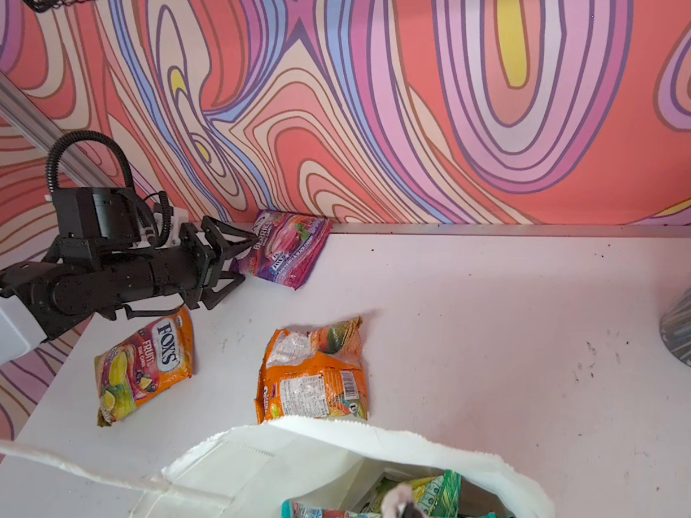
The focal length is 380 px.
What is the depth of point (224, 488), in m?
0.233
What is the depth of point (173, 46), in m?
0.479
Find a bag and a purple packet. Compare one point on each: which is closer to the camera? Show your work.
Bag: pixel (264, 465), depth ≈ 24.7 cm
Purple packet: pixel (283, 256), depth ≈ 59.2 cm
Compare the depths: 24.7 < 59.2
Closer: bag
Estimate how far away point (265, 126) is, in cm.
54.3
